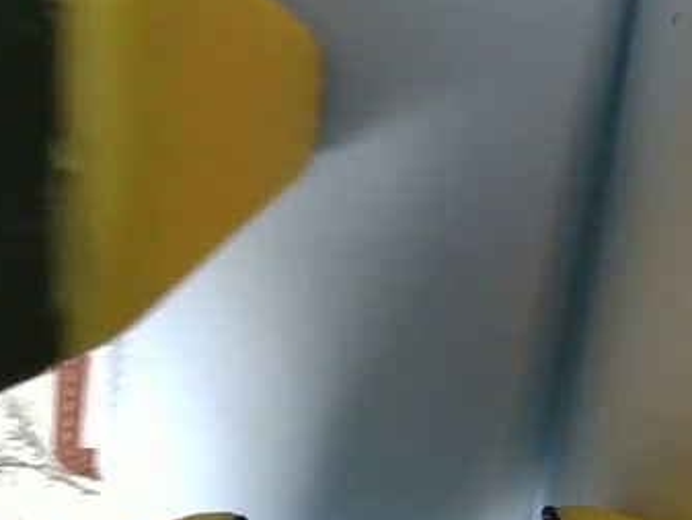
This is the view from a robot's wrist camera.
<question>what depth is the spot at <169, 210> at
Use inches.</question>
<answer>2.5</answer>
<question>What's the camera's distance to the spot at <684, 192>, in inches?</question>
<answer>3.5</answer>
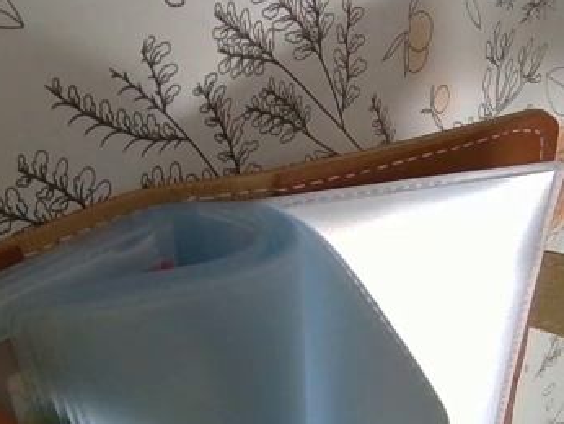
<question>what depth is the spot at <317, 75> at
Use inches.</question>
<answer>5.0</answer>
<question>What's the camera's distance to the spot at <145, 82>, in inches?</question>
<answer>3.8</answer>
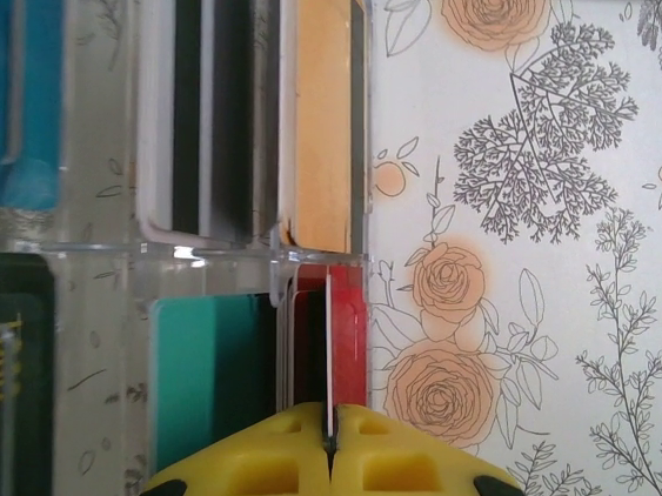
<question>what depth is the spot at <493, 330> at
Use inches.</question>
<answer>6.5</answer>
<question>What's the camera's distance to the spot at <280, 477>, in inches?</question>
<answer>2.7</answer>
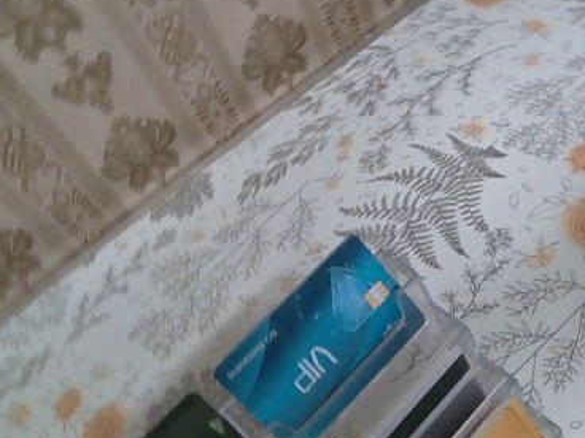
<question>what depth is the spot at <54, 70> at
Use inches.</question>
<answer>17.9</answer>
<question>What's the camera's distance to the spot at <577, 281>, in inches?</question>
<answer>13.3</answer>
